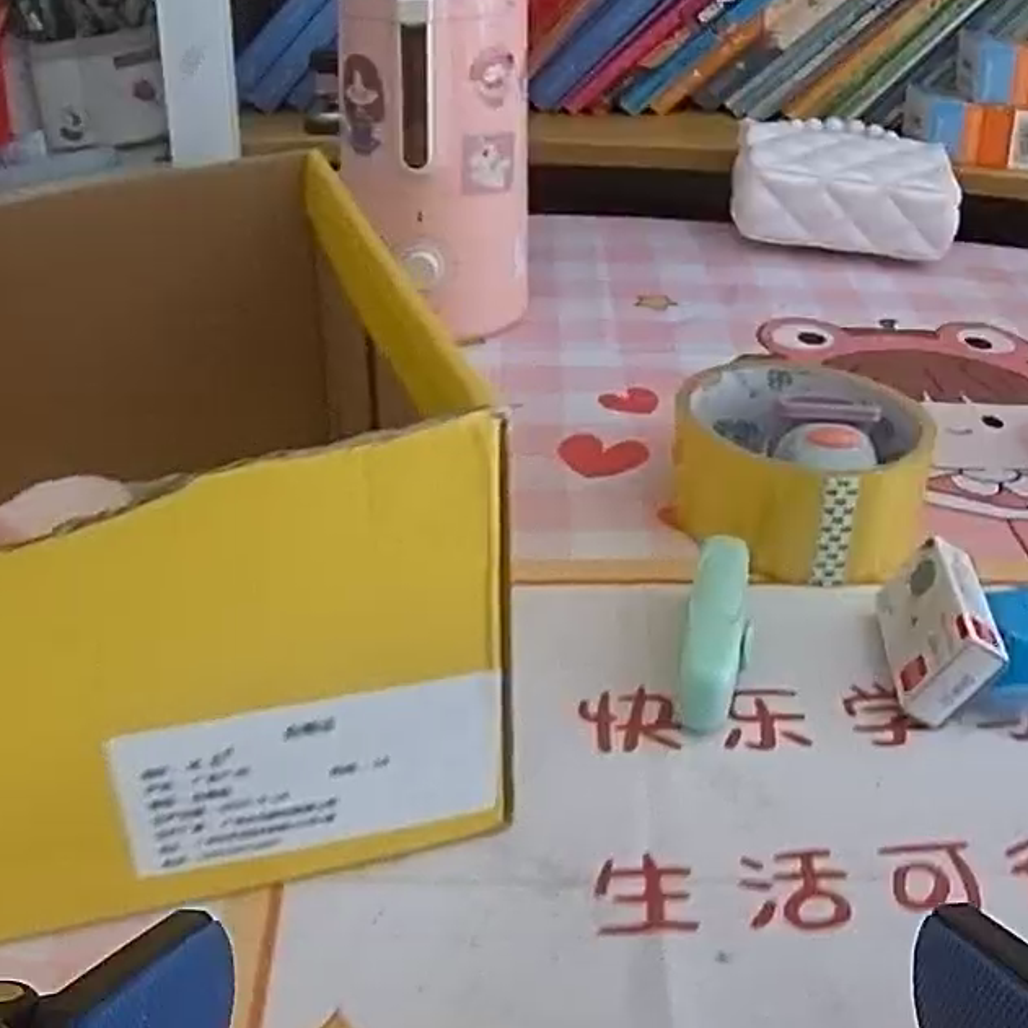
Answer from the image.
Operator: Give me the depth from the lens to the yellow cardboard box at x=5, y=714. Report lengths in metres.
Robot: The camera is 0.227 metres from the yellow cardboard box at x=5, y=714.
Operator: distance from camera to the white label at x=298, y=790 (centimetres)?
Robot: Somewhere near 27.0 centimetres.
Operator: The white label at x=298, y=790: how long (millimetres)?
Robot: Looks like 89 millimetres.
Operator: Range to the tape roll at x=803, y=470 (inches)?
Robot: I'd say 14.6 inches.
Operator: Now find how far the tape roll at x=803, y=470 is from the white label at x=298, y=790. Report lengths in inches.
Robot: roughly 7.4 inches
